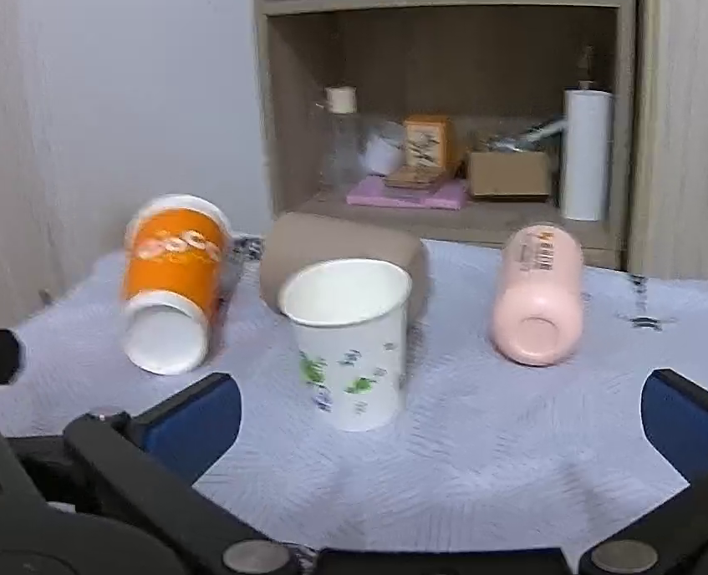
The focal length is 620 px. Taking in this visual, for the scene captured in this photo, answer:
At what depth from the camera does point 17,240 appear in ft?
4.742

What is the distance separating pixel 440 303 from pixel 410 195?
0.487 meters

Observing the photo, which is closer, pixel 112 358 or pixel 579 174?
pixel 112 358

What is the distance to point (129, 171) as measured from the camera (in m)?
1.414

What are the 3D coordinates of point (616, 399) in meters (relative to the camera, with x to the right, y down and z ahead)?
(0.155, 0.069, 0.347)

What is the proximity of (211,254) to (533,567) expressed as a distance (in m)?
0.424

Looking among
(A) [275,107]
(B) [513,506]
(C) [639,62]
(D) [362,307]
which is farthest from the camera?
(A) [275,107]

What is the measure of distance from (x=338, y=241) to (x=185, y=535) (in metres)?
0.361

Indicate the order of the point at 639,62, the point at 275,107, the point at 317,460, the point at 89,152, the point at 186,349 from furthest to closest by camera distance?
the point at 89,152
the point at 275,107
the point at 639,62
the point at 186,349
the point at 317,460

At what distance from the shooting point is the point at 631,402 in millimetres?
341

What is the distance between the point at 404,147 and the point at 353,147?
8.7 cm

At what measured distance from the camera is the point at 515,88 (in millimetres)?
974

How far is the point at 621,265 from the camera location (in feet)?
2.481

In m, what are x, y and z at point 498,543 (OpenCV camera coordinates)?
(0.063, 0.118, 0.262)

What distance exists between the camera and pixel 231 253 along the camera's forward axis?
1.804 ft

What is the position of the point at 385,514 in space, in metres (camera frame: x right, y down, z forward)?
(0.013, 0.110, 0.287)

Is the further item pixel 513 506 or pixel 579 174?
pixel 579 174

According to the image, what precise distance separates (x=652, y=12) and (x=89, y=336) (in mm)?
639

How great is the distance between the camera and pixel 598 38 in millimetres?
878

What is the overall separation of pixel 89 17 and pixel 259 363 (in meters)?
1.223

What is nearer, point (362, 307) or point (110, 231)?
point (362, 307)

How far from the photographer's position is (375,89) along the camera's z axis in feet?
3.443

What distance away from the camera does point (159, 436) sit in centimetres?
10.3
